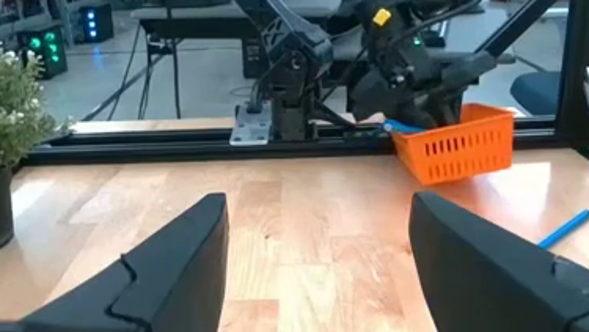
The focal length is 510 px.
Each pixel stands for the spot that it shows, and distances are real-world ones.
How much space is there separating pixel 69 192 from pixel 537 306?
1.966 ft

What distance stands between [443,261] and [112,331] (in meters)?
0.060

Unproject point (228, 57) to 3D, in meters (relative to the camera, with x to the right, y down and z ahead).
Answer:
(-0.492, -0.809, 3.729)

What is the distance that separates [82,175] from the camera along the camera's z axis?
0.635 metres

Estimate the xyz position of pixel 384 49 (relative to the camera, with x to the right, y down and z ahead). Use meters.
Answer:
(0.098, -0.128, 0.556)

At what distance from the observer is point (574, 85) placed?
63.4cm

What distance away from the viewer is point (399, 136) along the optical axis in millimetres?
572

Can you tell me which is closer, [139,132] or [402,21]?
[402,21]

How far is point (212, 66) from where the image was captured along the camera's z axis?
3612mm

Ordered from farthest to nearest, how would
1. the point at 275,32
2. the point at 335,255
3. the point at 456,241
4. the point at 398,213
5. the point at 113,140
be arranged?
the point at 113,140
the point at 275,32
the point at 398,213
the point at 335,255
the point at 456,241

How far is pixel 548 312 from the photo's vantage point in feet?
0.209

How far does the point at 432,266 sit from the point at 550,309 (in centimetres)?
3.3

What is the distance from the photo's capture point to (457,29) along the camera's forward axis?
1077mm

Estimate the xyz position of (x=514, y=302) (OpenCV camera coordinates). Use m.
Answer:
(0.030, 0.018, 0.071)

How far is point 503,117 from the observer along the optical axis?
54.5cm

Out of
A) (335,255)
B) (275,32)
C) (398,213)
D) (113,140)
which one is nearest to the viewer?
(335,255)

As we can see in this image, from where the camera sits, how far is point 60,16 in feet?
15.502

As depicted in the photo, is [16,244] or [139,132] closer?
[16,244]

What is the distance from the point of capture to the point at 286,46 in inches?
24.39

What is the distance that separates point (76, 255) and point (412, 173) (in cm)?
37.7

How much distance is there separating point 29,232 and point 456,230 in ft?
1.707

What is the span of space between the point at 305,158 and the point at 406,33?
0.206 m

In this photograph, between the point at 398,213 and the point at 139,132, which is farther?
the point at 139,132
